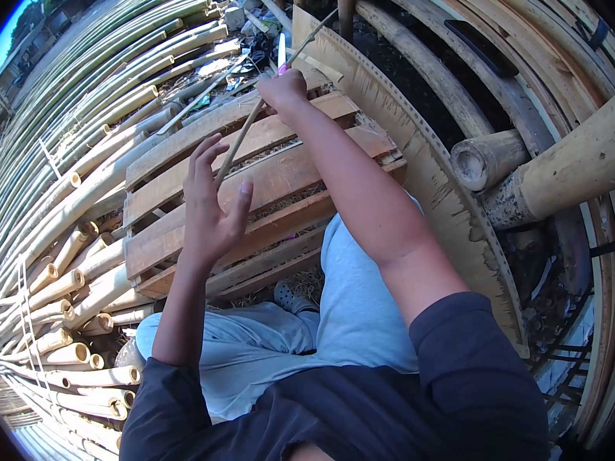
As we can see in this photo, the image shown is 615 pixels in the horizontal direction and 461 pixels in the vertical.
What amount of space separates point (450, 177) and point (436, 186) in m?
0.049

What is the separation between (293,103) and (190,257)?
24.5cm

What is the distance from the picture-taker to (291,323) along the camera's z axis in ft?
1.836

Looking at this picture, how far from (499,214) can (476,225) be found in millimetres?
58

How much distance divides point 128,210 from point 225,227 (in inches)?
14.45

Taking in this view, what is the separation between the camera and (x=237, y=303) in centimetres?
72.8

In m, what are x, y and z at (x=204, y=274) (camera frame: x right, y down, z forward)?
(-0.133, 0.058, 0.282)

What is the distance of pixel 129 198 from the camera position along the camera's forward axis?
0.448 meters

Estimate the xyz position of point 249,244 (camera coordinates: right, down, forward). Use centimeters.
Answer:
(-10.5, 2.6, 41.4)

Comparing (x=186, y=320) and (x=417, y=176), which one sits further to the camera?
(x=417, y=176)

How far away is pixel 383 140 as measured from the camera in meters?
0.387

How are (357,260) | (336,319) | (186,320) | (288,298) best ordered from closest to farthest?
(186,320) → (357,260) → (336,319) → (288,298)

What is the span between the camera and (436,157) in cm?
38.3

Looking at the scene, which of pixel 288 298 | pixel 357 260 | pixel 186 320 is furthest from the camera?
pixel 288 298

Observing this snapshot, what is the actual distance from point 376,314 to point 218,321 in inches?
14.03

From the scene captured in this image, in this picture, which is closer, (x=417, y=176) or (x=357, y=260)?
(x=357, y=260)

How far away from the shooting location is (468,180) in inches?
11.48

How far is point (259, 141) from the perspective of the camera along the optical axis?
0.430 m

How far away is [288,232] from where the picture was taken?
17.12 inches

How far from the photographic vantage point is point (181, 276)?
0.278 meters

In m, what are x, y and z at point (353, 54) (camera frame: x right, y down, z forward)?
(0.115, -0.435, 0.459)

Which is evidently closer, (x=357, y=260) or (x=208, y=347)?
(x=357, y=260)

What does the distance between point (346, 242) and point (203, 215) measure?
0.211 m
